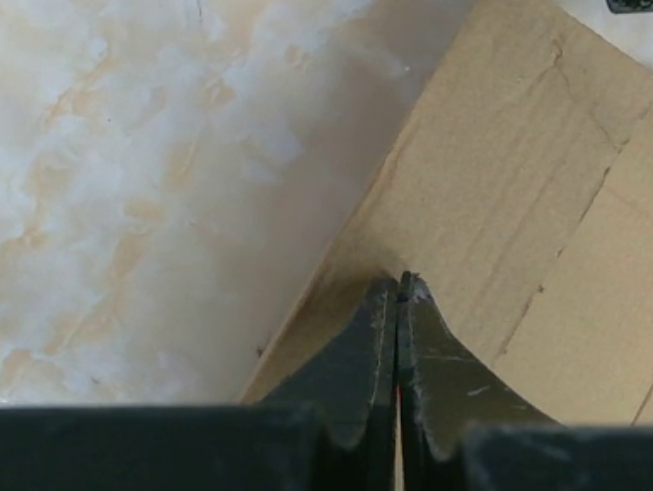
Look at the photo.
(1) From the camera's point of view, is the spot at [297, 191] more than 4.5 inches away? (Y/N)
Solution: Y
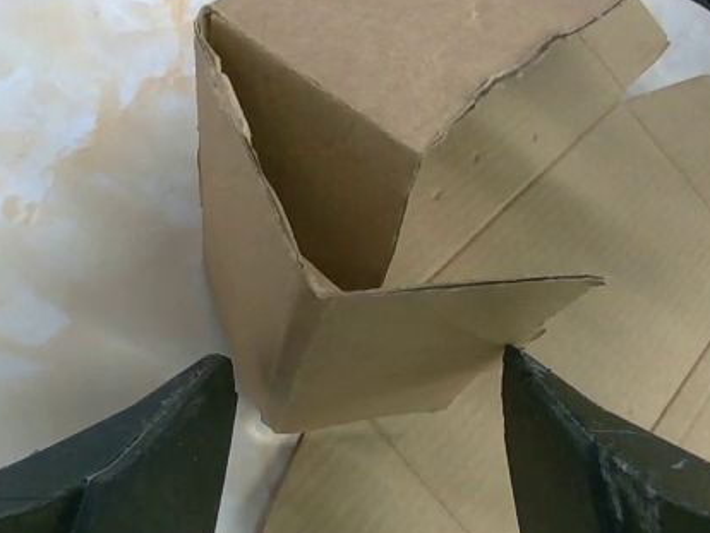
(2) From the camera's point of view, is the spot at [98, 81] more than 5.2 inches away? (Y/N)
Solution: Y
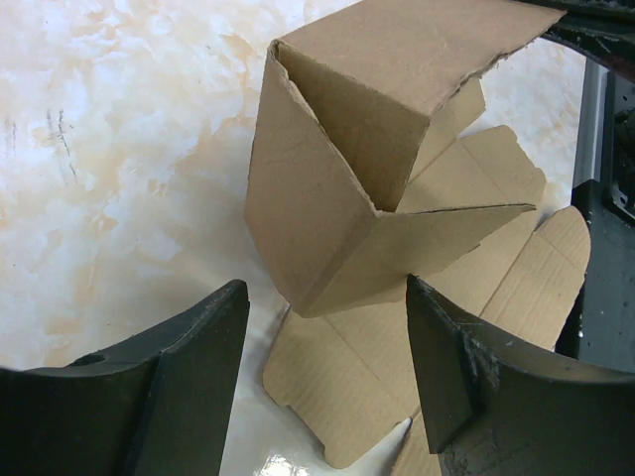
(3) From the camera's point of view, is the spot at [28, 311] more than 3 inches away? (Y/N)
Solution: Y
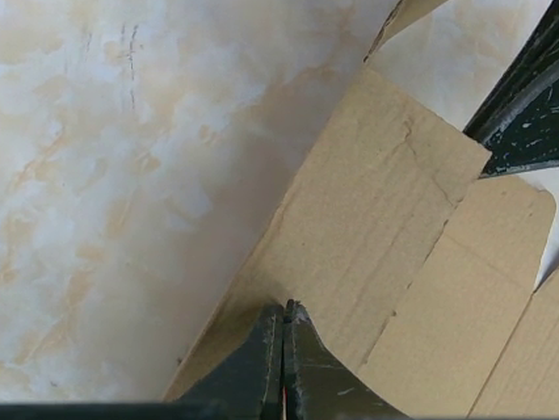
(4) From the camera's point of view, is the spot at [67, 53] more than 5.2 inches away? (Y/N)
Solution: Y
